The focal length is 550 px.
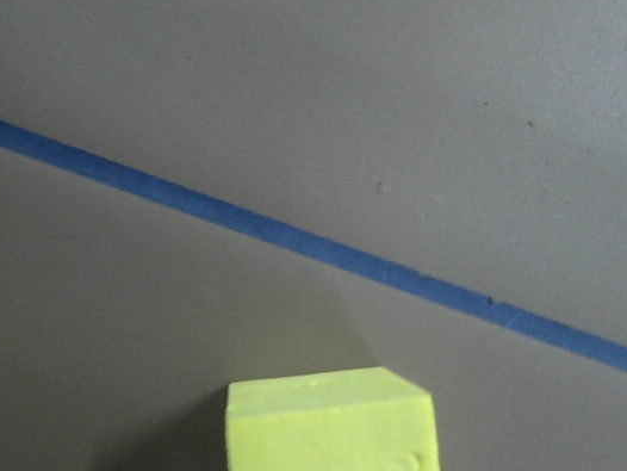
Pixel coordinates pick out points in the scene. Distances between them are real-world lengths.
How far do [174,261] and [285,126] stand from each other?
71 millimetres

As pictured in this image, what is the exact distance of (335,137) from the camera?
0.756 feet

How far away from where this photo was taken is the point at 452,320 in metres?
0.23

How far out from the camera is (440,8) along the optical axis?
24.1cm

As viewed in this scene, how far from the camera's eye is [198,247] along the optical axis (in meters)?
0.22

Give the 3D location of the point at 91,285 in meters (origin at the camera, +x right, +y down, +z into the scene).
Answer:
(-0.087, 0.020, 0.213)

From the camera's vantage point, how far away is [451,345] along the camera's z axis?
0.754 feet

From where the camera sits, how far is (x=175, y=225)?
219 millimetres

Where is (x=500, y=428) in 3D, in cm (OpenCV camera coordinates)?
(7.6, 7.9, 22.9)

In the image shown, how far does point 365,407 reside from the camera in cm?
16.3

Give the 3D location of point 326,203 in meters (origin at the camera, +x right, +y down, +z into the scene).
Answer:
(0.005, -0.013, 0.228)

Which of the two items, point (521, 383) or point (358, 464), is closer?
point (358, 464)

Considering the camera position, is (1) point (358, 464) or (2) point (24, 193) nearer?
(1) point (358, 464)

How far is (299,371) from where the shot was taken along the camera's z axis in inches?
8.68

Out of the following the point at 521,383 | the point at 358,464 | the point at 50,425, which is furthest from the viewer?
the point at 521,383

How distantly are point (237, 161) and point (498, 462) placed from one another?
0.532 feet

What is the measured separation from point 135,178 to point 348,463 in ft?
0.44

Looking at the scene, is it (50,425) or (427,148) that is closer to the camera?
(50,425)

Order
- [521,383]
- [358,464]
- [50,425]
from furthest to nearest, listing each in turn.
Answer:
[521,383], [50,425], [358,464]

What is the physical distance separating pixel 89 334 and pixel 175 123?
0.295ft

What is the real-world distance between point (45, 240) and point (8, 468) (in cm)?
8.7

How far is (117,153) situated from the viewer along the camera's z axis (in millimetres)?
218
